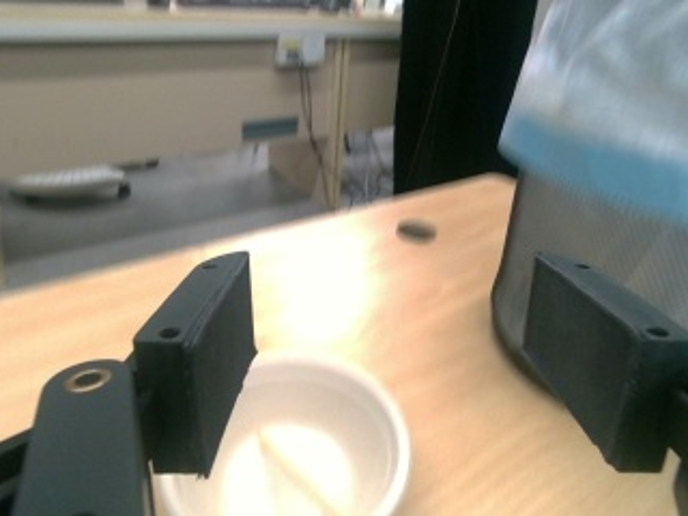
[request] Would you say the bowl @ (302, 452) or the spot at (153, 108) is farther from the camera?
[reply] The spot at (153, 108).
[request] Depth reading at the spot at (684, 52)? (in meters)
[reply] 0.198 meters.
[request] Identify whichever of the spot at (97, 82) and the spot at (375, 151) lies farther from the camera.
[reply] The spot at (375, 151).
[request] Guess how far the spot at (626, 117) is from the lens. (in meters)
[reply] 0.212 meters.
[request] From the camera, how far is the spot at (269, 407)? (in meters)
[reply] 0.283 meters.
